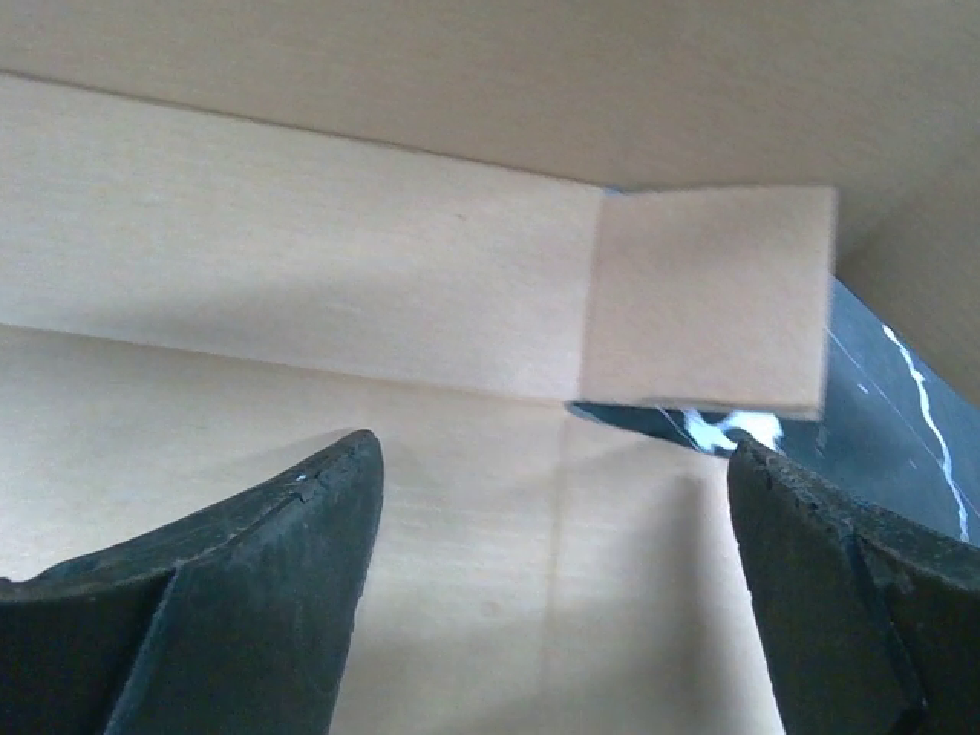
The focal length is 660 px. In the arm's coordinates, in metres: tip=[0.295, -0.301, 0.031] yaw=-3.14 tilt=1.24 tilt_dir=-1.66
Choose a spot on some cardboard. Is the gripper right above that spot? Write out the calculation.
Cardboard: pixel (140, 222)
Going straight down, the gripper lands at: (541, 463)
Offset right in the image ≈ -0.098 m
Offset up in the image ≈ 0.051 m
Image right, in the arm's axes = (cos(yaw), sin(yaw)) = (cos(-3.14), sin(-3.14)) = (-1.000, -0.002)
Image up, in the arm's axes = (-sin(yaw), cos(yaw)) = (0.002, -1.000)
Move = offset right × image right + offset up × image up = -0.098 × (-1.000, -0.002) + 0.051 × (0.002, -1.000) = (0.098, -0.051) m
Target = tip + move = (0.295, -0.301) + (0.098, -0.051) = (0.393, -0.352) m
Length of the move = √(0.098² + (-0.051)²) = 0.110 m
Lined up (within 0.02 m)? 0.110 ≥ 0.02, so no
